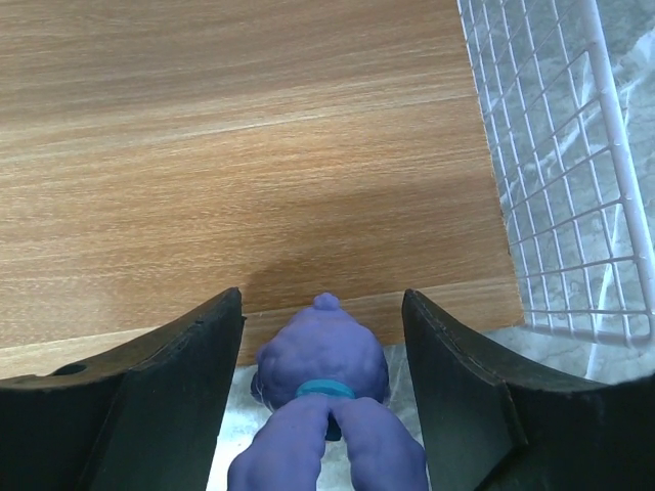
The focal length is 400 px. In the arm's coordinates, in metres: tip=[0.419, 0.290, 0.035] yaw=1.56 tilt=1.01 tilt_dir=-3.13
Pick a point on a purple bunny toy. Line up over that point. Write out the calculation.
Purple bunny toy: at (321, 377)
Where the gripper would land: (321, 293)
Error right in the image ≈ 0.003 m
Error up in the image ≈ -0.025 m
Image right, in the arm's axes = (cos(yaw), sin(yaw)) = (cos(1.56), sin(1.56)) = (0.011, 1.000)
Image up, in the arm's axes = (-sin(yaw), cos(yaw)) = (-1.000, 0.011)
Move = error right * image right + error up * image up = 0.003 * (0.011, 1.000) + (-0.025) * (-1.000, 0.011) = (0.025, 0.003) m
Target = tip + move = (0.419, 0.290) + (0.025, 0.003) = (0.444, 0.293) m
Length of the move = sqrt(0.025^2 + 0.003^2) = 0.025 m
Lined up already (within 0.02 m)? 0.025 >= 0.02, so no
